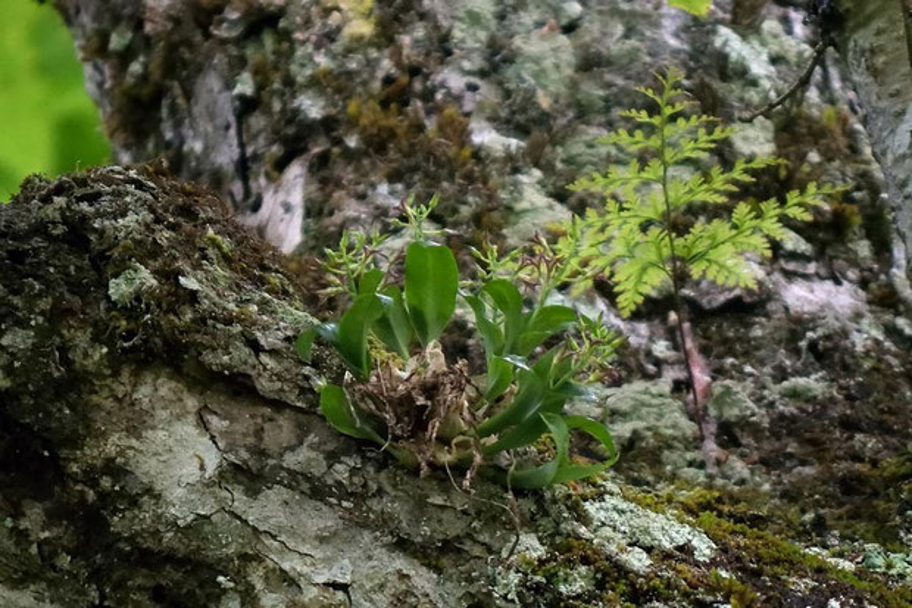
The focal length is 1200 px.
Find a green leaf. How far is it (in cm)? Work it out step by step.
Location: (564, 457)
Endpoints: (514, 486), (606, 429)
Size in pixels = √((606 − 514)² + (486 − 429)²) = 108 px
Real size ≈ 3.8 cm
Distance = focal length × real size ÷ size in pixels = 1200 × 3.8 ÷ 108 = 42.2 cm
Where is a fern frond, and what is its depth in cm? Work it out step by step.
Location: (671, 192)
Endpoints: (574, 189), (836, 192)
Size in pixels = √((836 − 574)² + (192 − 189)²) = 262 px
Real size ≈ 11.6 cm
Distance = focal length × real size ÷ size in pixels = 1200 × 11.6 ÷ 262 = 53.1 cm
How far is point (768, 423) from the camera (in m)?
0.539
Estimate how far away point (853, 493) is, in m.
0.502
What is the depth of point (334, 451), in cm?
42.0
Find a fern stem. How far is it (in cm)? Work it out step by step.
Location: (674, 270)
Endpoints: (665, 87), (700, 440)
Size in pixels = √((700 − 665)² + (440 − 87)²) = 355 px
Real size ≈ 15.6 cm
Distance = focal length × real size ÷ size in pixels = 1200 × 15.6 ÷ 355 = 52.7 cm
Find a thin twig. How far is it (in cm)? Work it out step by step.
Location: (795, 86)
Endpoints: (742, 121), (828, 46)
Size in pixels = √((828 − 742)² + (121 − 46)²) = 114 px
Real size ≈ 5.0 cm
Distance = focal length × real size ÷ size in pixels = 1200 × 5.0 ÷ 114 = 52.6 cm
